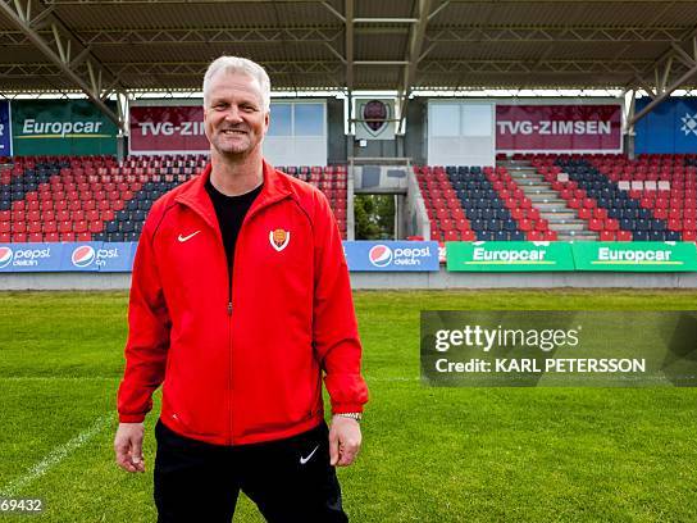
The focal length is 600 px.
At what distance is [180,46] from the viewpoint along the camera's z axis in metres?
21.7

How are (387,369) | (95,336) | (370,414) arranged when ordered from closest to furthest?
1. (370,414)
2. (387,369)
3. (95,336)

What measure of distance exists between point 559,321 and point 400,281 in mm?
5662

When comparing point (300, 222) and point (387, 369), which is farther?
point (387, 369)

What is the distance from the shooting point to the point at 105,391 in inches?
259

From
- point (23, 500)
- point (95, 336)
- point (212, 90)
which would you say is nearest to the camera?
point (212, 90)

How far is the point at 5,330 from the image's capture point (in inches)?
405

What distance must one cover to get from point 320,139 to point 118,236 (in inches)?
386

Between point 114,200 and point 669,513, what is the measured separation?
73.9ft

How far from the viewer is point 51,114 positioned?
26.7 m

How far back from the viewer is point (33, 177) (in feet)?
81.9

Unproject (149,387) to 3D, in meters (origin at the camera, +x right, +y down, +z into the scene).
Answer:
(-0.73, 0.46, 2.21)

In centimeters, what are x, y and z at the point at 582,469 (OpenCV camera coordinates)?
(173, 154, 442)

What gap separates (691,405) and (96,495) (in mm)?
5507

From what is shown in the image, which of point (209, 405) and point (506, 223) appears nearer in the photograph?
point (209, 405)

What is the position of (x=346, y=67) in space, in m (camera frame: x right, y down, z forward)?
(-0.07, -6.91, 21.34)

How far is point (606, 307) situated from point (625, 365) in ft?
17.9

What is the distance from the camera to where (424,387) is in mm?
6682

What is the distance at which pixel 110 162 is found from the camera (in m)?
26.5

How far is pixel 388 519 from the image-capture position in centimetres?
368

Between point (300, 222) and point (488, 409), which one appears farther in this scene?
point (488, 409)

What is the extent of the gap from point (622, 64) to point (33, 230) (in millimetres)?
23019

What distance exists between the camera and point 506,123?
88.4 ft
